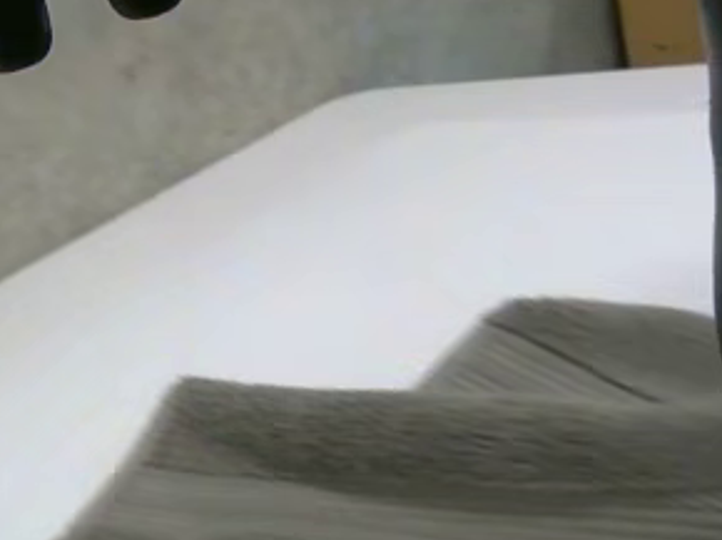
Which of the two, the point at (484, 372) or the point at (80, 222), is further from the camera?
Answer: the point at (80, 222)
